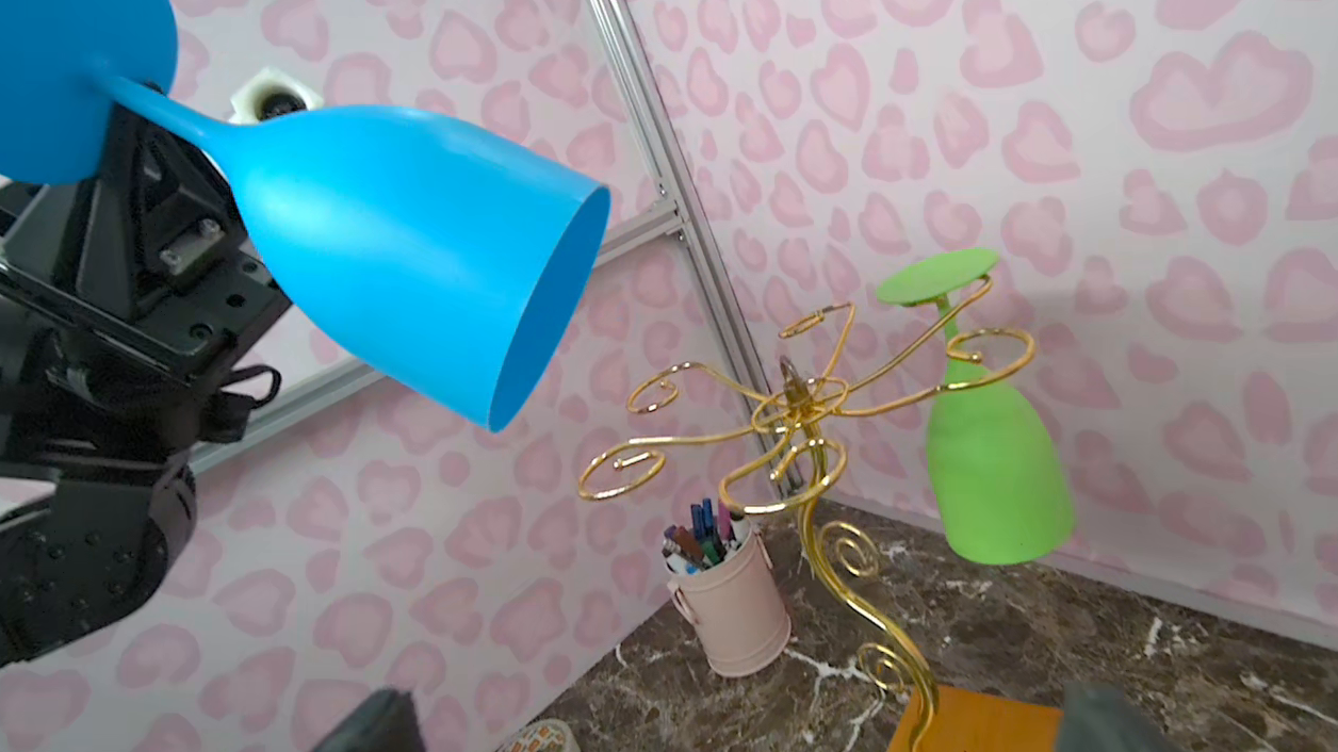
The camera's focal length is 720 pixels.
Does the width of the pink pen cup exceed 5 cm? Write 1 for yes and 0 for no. 1
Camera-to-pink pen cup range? 67.9 cm.
